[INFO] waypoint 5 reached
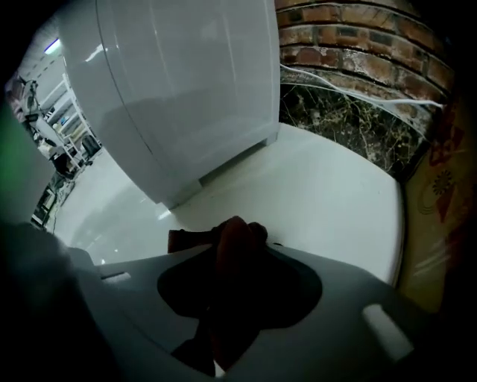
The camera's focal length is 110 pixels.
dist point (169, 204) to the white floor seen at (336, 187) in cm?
Roughly 27.3 centimetres.
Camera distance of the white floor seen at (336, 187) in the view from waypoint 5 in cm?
Around 15.7 centimetres.
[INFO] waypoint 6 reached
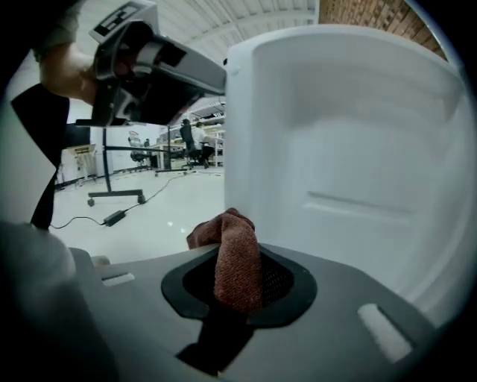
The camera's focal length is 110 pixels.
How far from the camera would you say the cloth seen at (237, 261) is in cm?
Maybe 7.1 centimetres.
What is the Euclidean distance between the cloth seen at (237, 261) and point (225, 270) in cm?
Roughly 1.1 centimetres in a straight line.
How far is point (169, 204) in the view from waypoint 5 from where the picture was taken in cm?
Point (169, 204) in the view from waypoint 5 sits about 15.6 centimetres away.
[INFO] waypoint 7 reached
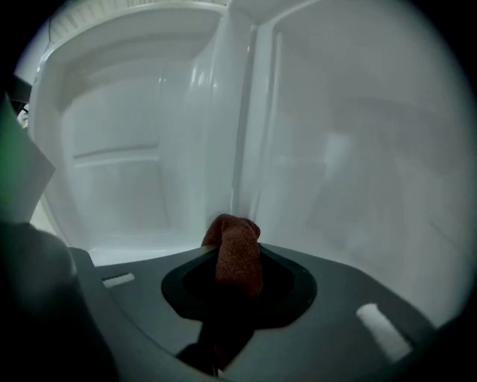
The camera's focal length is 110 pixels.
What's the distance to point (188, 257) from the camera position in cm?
Roughly 6.8 centimetres from the viewpoint.
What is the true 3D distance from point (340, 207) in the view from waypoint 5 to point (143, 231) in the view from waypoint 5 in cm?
About 31.1 centimetres apart.
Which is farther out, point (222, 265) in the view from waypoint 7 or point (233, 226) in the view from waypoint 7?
My answer is point (233, 226) in the view from waypoint 7.
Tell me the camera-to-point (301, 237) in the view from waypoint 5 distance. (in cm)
Somewhere near 12.3 centimetres.
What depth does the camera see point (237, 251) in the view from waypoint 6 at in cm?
Around 7.6 centimetres.
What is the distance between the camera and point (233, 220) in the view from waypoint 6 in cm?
Somewhere near 10.2 centimetres.
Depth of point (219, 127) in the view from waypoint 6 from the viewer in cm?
307.3 centimetres, roughly.
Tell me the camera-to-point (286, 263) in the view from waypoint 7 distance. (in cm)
Close to 6.4 centimetres.
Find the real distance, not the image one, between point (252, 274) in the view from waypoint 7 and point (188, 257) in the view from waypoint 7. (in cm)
Approximately 4.8 centimetres.
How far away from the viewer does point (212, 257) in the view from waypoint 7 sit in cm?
Point (212, 257) in the view from waypoint 7 sits about 7.5 centimetres away.
